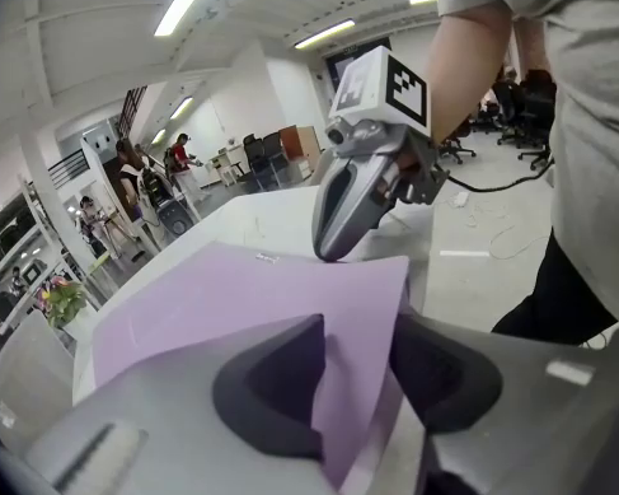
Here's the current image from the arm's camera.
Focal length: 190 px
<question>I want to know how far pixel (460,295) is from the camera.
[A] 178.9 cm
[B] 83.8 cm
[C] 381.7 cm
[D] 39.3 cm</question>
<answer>B</answer>
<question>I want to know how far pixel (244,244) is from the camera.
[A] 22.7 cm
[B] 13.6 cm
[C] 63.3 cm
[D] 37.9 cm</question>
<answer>D</answer>
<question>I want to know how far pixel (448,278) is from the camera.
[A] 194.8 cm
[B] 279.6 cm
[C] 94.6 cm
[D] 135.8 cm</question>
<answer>C</answer>
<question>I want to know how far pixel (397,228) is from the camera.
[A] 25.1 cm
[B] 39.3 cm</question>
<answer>A</answer>
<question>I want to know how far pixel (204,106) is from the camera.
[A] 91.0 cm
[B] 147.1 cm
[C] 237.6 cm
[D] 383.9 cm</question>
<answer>D</answer>
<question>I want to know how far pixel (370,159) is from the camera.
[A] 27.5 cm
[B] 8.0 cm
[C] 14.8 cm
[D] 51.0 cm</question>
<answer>C</answer>
